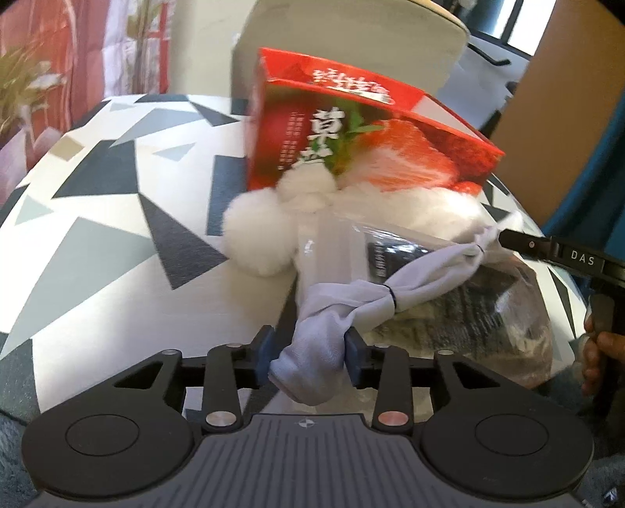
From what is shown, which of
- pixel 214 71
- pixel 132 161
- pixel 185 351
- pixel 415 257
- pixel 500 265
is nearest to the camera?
pixel 185 351

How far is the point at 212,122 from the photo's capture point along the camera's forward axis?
0.406m

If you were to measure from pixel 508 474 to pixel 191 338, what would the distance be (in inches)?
7.50

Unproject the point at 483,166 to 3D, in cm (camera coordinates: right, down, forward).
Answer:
(22.4, -12.4, 30.8)

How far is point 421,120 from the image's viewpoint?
0.834ft

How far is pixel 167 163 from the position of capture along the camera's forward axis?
30.7 centimetres

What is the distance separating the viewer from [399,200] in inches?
10.79

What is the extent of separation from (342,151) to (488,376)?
0.249m

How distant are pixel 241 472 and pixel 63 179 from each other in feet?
1.220

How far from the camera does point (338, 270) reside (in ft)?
0.673

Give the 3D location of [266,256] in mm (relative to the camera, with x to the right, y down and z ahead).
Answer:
(-31, -5, 218)

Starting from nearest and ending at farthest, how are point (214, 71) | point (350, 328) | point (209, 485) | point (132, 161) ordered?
point (209, 485), point (350, 328), point (132, 161), point (214, 71)

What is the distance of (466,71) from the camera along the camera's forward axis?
1183 mm

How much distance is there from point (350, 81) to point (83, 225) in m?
0.431

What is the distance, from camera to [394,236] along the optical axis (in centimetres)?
23.3

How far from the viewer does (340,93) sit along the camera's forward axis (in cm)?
22.6

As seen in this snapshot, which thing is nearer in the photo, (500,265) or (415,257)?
(415,257)

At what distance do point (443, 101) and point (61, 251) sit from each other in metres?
1.515

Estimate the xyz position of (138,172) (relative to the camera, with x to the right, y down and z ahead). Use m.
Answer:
(-0.194, -0.105, 0.284)

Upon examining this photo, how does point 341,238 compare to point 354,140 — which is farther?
point 354,140

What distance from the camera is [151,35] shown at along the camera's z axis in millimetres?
488
